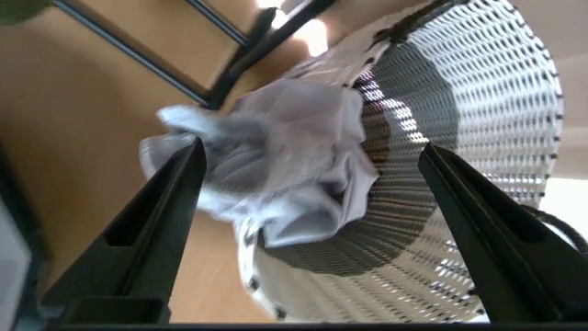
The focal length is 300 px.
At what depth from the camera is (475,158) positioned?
504 millimetres

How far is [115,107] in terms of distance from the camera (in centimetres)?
51.0

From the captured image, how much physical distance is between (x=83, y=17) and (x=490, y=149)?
27.56 inches

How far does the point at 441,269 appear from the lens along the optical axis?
40.8 centimetres

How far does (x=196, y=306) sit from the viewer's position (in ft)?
1.960

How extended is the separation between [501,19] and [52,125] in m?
0.691

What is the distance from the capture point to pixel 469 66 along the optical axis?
0.486 metres

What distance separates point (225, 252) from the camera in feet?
2.038

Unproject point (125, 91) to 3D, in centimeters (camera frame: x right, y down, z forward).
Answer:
(-29.0, -13.0, 51.3)

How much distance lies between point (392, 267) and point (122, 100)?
1.720 feet

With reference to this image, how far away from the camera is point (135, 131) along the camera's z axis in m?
0.529

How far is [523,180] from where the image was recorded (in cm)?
42.4

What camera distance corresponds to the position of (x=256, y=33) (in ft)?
1.987

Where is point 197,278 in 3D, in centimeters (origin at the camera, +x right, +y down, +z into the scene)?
(-19.1, 22.7, 60.0)

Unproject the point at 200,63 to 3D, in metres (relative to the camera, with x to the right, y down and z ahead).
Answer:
(-0.175, -0.195, 0.567)

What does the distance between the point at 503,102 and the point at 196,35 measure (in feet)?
1.810

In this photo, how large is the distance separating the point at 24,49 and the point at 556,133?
0.803m

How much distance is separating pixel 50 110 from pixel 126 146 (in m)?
0.122
